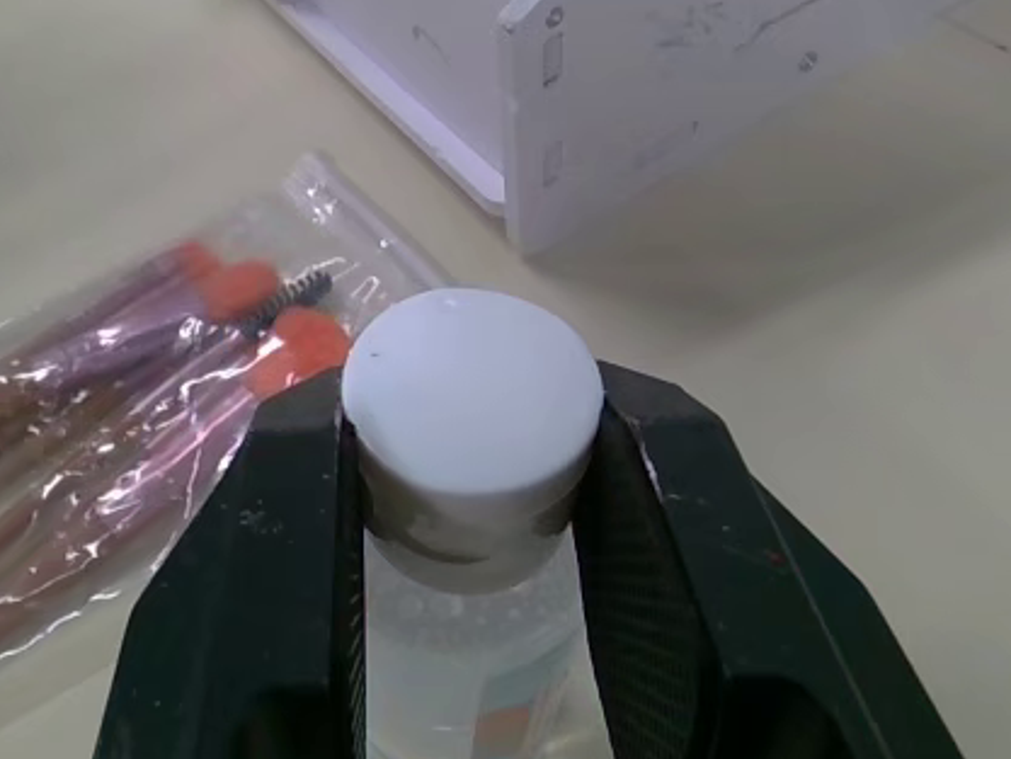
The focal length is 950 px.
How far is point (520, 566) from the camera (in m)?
0.088
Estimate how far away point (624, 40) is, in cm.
18.5
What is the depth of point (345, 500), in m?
0.073
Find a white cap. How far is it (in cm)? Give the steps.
Pixel: (471, 394)
Edge pixels: (420, 580), (498, 295)
Apparent size = sqrt((498 - 420)^2 + (580 - 295)^2) = 295 px
True size ≈ 2.8 cm
Distance from the camera = focal length * true size / apparent size = 950 * 2.8 / 295 = 9.0 cm
